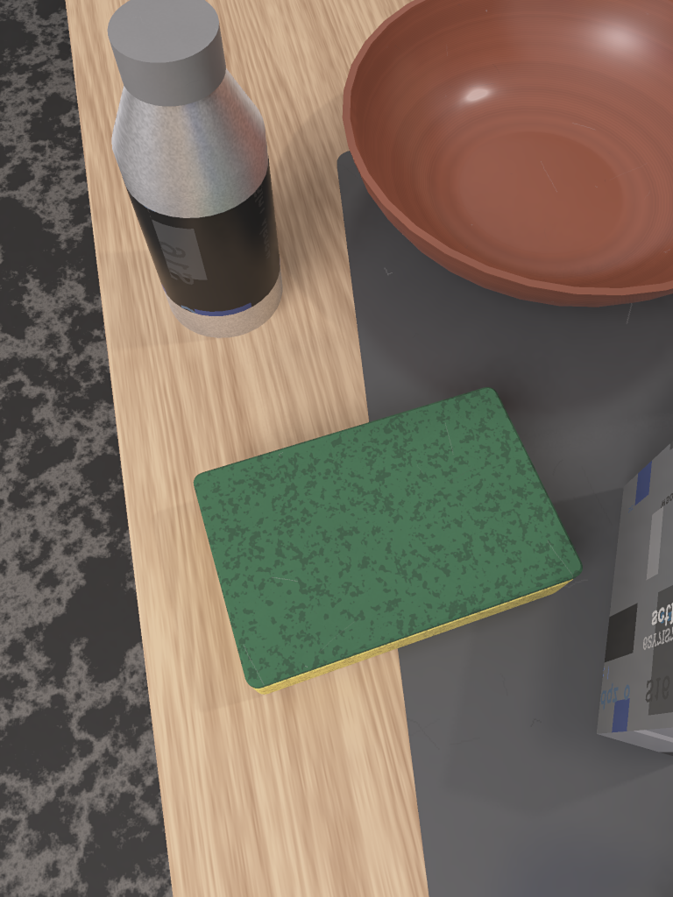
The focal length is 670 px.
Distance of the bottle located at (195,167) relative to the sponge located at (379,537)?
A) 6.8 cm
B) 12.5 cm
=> B
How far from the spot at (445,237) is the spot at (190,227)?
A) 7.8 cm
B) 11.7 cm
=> B
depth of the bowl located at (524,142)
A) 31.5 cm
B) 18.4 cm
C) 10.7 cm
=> A
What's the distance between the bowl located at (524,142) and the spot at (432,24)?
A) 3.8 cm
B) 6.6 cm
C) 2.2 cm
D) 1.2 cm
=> B
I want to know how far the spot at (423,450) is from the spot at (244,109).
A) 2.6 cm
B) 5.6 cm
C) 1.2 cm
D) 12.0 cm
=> D
